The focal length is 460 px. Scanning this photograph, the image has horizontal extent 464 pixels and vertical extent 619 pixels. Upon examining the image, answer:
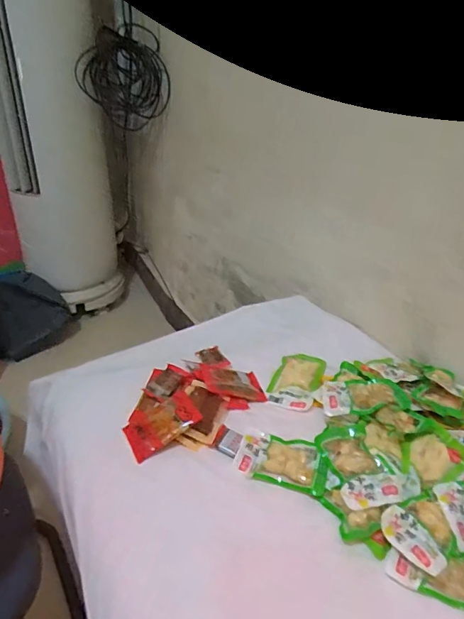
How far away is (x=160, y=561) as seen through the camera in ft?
1.73

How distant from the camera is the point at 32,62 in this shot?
4.708ft

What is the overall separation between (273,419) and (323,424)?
7.6cm

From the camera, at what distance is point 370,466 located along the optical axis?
1.978 feet

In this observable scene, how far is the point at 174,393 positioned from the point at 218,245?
78.0 cm

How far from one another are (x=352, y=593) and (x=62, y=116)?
160.2 cm

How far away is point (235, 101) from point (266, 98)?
0.11 m

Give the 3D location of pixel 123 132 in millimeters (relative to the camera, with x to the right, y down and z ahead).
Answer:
(-407, -666, 1729)

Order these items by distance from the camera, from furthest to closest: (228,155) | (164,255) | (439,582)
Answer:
1. (164,255)
2. (228,155)
3. (439,582)

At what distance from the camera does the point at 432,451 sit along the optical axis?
25.56 inches

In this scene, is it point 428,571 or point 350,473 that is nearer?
point 428,571

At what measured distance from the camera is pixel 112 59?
153.3cm

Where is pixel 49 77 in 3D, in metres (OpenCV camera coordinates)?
(-0.593, -0.754, 1.492)

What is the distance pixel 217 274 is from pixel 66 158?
2.304 ft

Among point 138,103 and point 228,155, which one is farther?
point 138,103

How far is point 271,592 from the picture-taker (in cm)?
48.6

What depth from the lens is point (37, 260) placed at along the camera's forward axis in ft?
5.37

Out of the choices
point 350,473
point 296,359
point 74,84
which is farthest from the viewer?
point 74,84

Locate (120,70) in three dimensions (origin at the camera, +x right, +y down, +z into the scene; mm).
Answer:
(-374, -804, 1549)

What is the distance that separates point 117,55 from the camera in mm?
1524

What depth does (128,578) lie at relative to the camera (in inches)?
20.48

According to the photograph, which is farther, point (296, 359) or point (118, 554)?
point (296, 359)

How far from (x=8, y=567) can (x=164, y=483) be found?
8.70 inches
